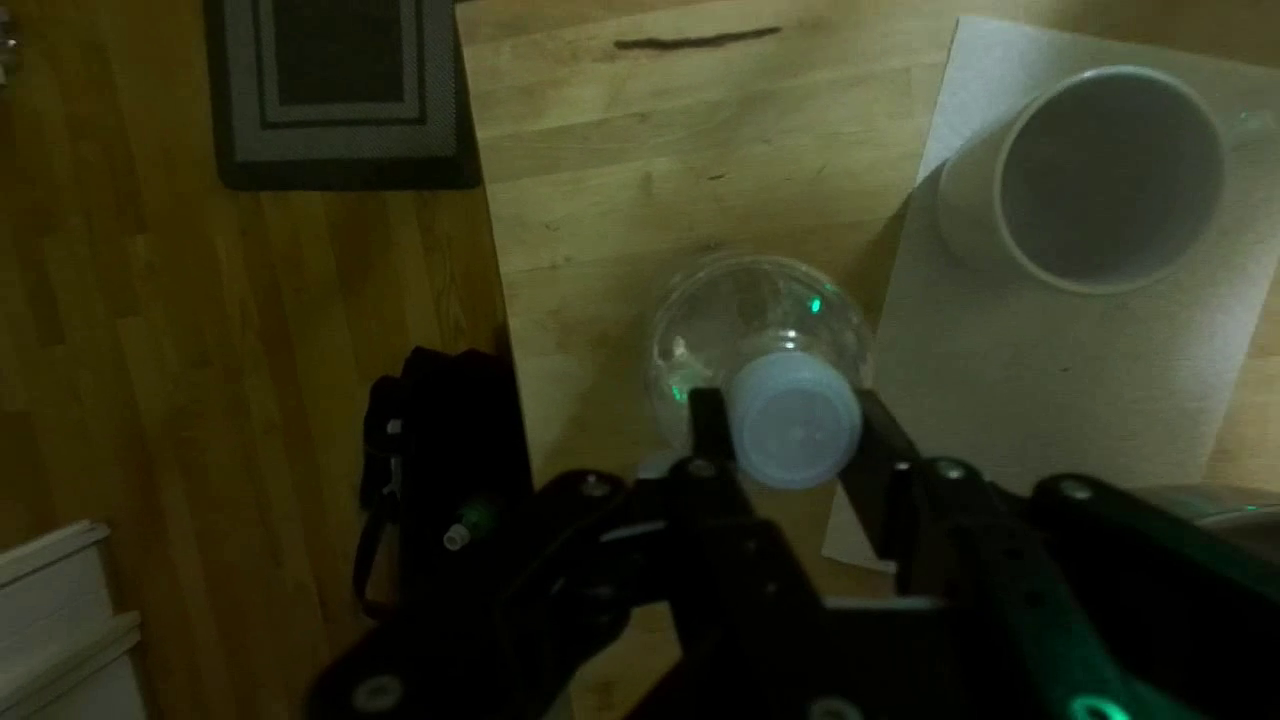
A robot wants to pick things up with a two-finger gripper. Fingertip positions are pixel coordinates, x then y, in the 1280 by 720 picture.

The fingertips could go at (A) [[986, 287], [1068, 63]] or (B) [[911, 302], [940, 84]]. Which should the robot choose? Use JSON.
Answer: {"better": "A", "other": "slips"}

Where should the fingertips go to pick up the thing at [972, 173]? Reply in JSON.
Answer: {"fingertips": [[1003, 103], [1025, 294]]}

